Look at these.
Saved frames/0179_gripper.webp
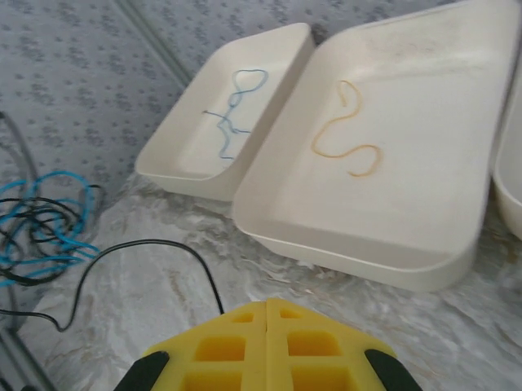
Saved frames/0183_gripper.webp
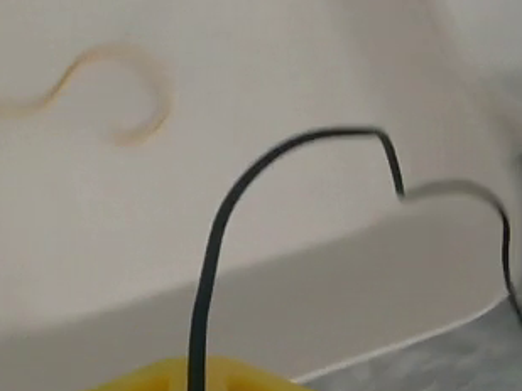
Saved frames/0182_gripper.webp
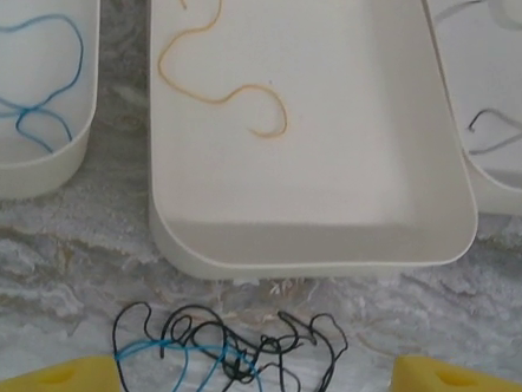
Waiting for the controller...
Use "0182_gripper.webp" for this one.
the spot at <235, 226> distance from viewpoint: 37.5 centimeters
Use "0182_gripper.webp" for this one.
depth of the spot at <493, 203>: 43.0 centimeters
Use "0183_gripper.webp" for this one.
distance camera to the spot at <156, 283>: 32.5 centimeters
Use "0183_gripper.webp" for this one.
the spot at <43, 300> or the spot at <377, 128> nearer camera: the spot at <43, 300>
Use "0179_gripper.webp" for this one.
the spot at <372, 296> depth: 32.2 centimeters
